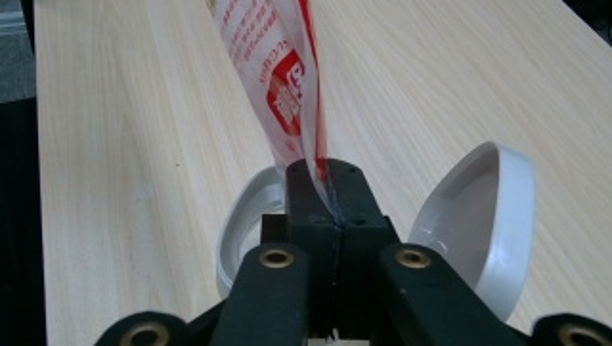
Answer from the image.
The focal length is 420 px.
**Between the surface at (x=513, y=16) and the surface at (x=431, y=75), what's closest to the camera?
A) the surface at (x=513, y=16)
B) the surface at (x=431, y=75)**
B

**How far off is the surface at (x=67, y=25) from whoever took this picture?
A) 39 centimetres
B) 65 centimetres
C) 23 centimetres
D) 14 centimetres**
A

**how far the surface at (x=169, y=163) from the surface at (x=67, y=25)
A) 19 centimetres
B) 11 centimetres
C) 6 centimetres**
A

**Estimate how far from the lens the surface at (x=169, y=163) is.
A) 32 centimetres
B) 23 centimetres
C) 46 centimetres
D) 66 centimetres**
A

**How far off is the surface at (x=215, y=203) from whoever took this picture?
A) 7 centimetres
B) 31 centimetres
C) 15 centimetres**
B

**From this vantage point, how far off is the surface at (x=412, y=266)?
A) 5 centimetres
B) 7 centimetres**
B

**Is the surface at (x=326, y=251) in excess of 6 centimetres from the lens?
A) No
B) Yes**
B

**Estimate the distance that separates the surface at (x=513, y=16) and the surface at (x=326, y=251).
A) 103 centimetres
B) 51 centimetres
C) 26 centimetres**
B

